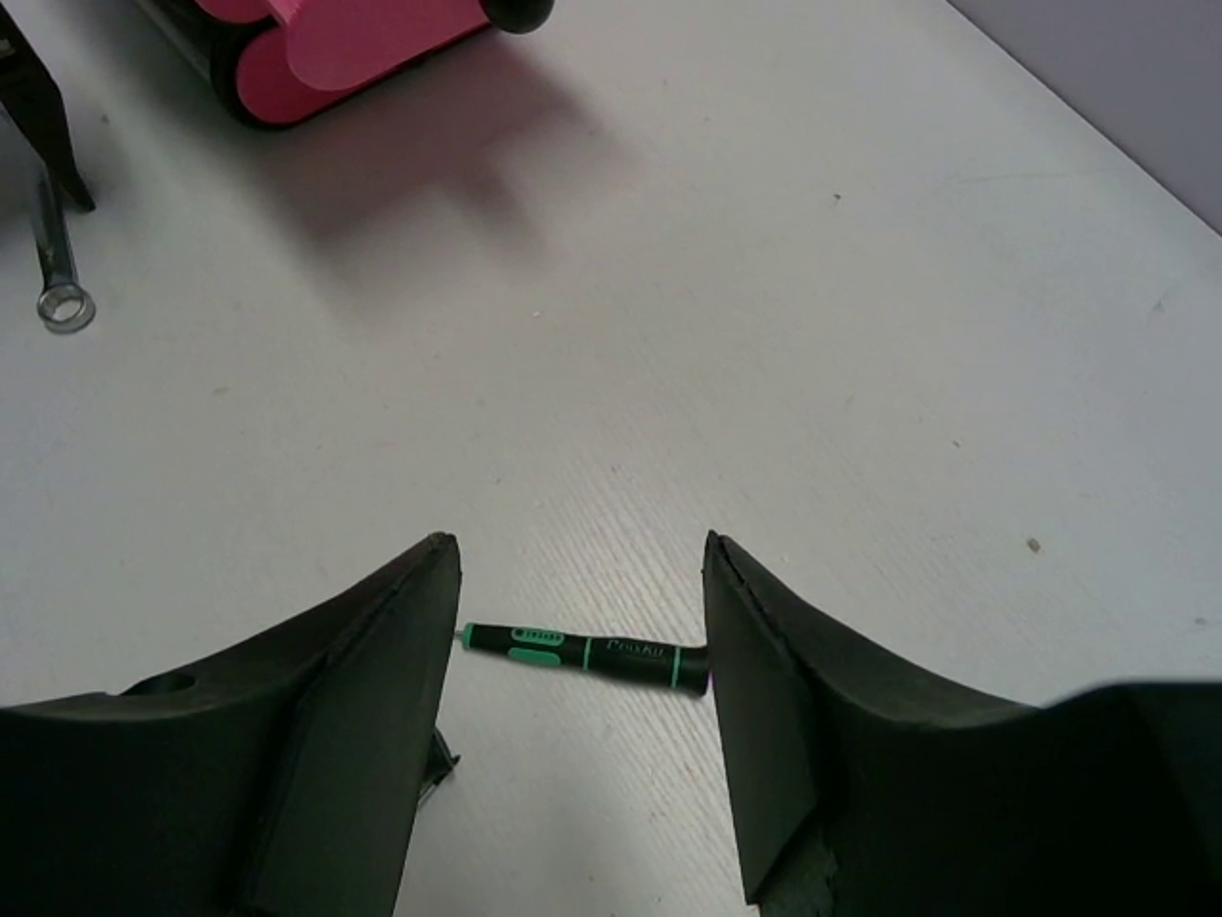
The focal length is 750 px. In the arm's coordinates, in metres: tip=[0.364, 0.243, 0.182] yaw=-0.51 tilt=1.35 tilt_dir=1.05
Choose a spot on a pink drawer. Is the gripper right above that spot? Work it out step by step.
Pink drawer: at (346, 37)
Going straight down, the gripper lands at: (575, 697)
Error right in the image ≈ -0.092 m
Error up in the image ≈ 0.213 m
Image right, in the arm's axes = (cos(yaw), sin(yaw)) = (cos(-0.51), sin(-0.51)) = (0.873, -0.488)
Image up, in the arm's axes = (-sin(yaw), cos(yaw)) = (0.488, 0.873)
Move = error right × image right + error up × image up = -0.092 × (0.873, -0.488) + 0.213 × (0.488, 0.873) = (0.024, 0.231) m
New position = tip + move = (0.364, 0.243) + (0.024, 0.231) = (0.388, 0.474) m
Length of the move = √(0.024² + 0.231²) = 0.232 m
Lined up (within 0.02 m)? 0.232 ≥ 0.02, so no
